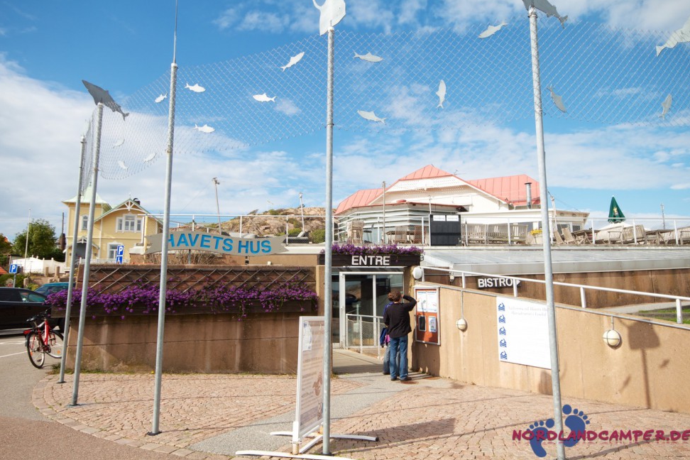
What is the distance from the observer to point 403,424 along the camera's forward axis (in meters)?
5.97

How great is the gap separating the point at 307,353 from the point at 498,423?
2.65 meters

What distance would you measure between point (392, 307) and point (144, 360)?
4922 mm

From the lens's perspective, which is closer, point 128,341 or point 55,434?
point 55,434

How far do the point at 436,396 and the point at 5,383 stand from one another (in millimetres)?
7225

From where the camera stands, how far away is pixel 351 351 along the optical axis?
13.6m

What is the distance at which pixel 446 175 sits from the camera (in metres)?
36.4

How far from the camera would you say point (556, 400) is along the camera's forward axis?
15.2 feet

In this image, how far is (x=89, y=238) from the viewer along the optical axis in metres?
7.03

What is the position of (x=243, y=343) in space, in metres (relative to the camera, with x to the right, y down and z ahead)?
(-2.05, 2.29, 9.57)

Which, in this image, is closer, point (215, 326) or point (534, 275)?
point (215, 326)

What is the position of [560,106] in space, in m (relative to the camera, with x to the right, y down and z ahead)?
(2.44, -1.40, 5.40)

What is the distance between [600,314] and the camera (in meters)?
7.12

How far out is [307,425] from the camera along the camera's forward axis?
4.96 meters

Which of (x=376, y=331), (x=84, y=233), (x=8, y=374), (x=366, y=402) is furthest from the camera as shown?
(x=84, y=233)

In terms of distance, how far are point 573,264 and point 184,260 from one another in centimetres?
1143

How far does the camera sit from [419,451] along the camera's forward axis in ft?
16.1

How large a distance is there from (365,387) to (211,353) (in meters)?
3.13

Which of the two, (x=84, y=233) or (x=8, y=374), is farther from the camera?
(x=84, y=233)

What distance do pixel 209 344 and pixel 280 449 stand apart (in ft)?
15.8

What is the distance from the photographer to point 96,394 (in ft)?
24.2

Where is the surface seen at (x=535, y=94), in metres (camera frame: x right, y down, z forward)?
(2.03, -1.45, 5.07)

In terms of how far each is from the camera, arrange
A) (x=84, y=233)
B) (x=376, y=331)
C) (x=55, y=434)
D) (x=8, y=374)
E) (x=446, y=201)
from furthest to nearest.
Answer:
(x=84, y=233) → (x=446, y=201) → (x=376, y=331) → (x=8, y=374) → (x=55, y=434)
